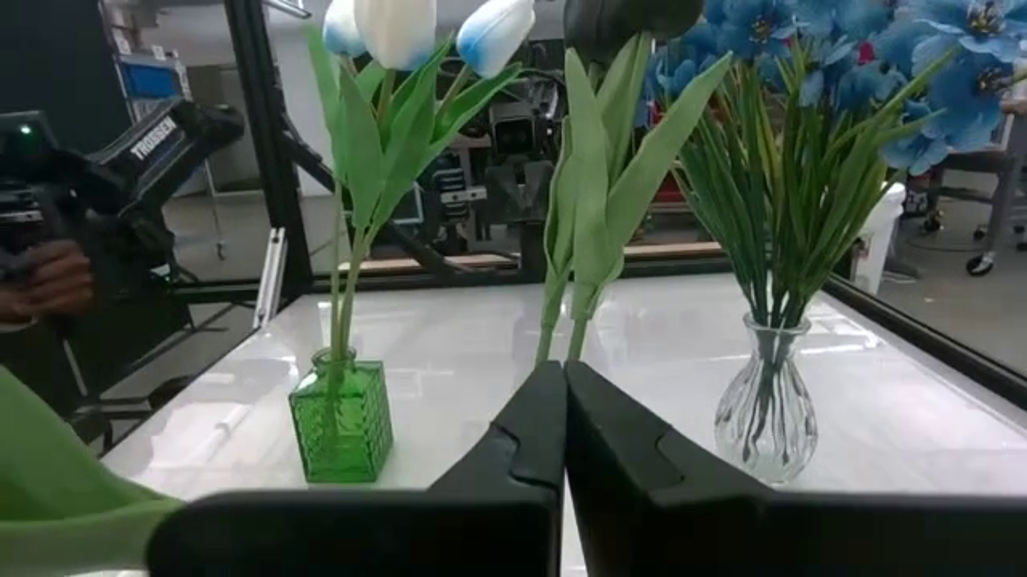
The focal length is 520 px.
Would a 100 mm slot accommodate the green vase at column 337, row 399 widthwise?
Yes
